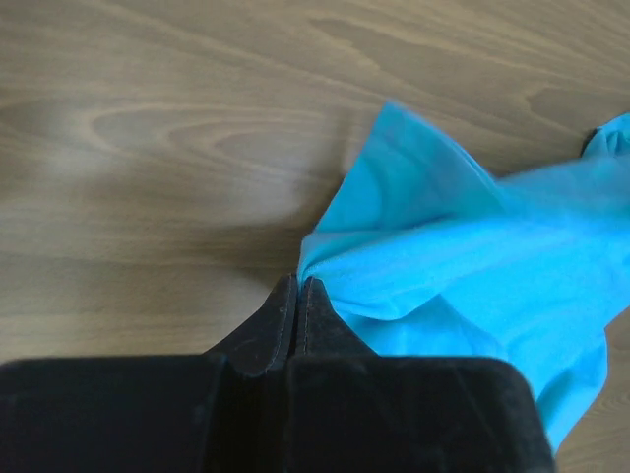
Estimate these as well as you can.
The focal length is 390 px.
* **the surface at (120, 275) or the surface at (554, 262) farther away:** The surface at (554, 262).
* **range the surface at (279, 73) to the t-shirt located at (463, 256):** 15 cm.
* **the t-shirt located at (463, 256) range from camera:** 24 cm.
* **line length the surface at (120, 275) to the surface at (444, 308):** 21 cm.
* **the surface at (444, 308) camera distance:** 28 cm.
